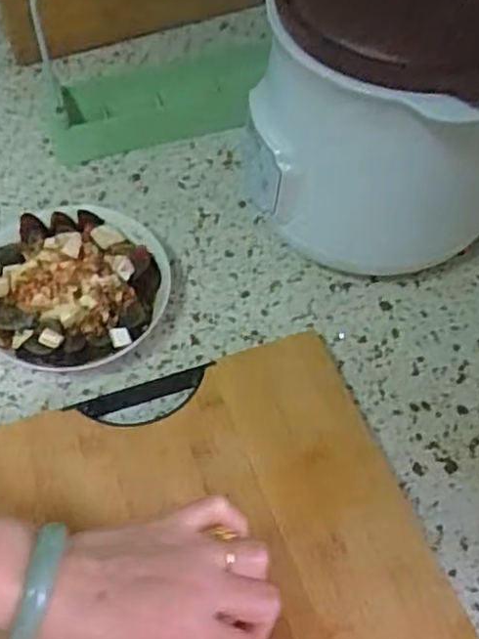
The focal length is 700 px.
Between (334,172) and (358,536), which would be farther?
(334,172)

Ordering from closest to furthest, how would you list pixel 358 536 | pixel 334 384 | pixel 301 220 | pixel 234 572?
pixel 234 572 → pixel 358 536 → pixel 334 384 → pixel 301 220

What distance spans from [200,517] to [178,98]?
48.3 centimetres

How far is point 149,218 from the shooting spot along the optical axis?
65.4cm

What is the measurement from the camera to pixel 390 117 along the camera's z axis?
0.470 m

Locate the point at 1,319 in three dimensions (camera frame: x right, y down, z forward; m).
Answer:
(-0.193, 0.000, 0.553)

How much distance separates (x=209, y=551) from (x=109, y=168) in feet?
1.503

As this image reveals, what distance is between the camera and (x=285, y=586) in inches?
17.28

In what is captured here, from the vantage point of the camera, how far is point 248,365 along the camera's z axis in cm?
54.1

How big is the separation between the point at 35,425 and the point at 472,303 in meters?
0.372

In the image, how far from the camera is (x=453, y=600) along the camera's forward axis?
435 mm

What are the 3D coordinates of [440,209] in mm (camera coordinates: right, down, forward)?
(147, -79, 552)

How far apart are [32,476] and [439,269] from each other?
0.384 metres

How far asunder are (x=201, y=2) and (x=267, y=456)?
0.508 meters

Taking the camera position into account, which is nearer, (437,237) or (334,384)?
(334,384)

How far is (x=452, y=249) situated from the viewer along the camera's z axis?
59.6 centimetres

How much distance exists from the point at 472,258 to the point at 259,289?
0.616ft

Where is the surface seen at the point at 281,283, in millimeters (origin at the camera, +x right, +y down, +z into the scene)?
(34, -29, 616)

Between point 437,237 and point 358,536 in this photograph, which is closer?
point 358,536

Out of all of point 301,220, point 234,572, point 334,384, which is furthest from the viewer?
point 301,220

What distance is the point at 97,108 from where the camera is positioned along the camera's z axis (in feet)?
2.287

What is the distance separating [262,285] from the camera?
0.616 metres

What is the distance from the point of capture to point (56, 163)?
69.5cm
